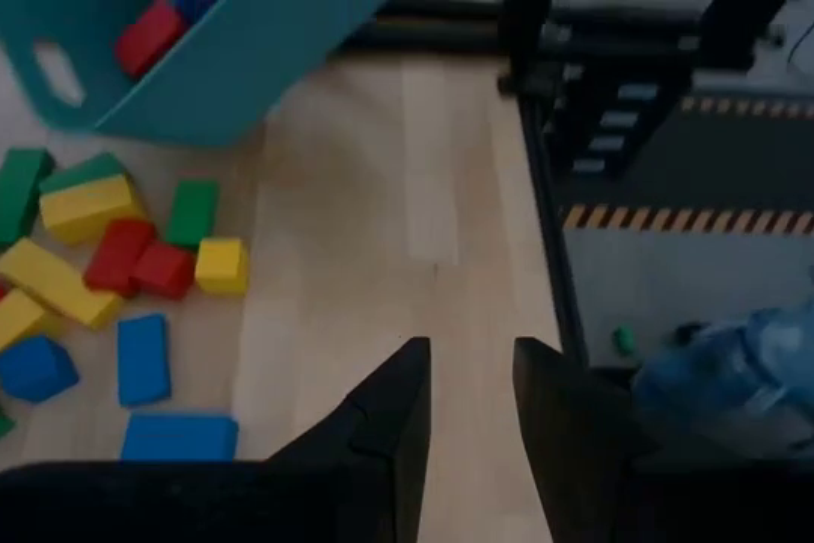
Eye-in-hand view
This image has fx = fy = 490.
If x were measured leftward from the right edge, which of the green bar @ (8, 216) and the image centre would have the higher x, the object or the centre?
the object
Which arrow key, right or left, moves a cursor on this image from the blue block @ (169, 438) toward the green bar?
left
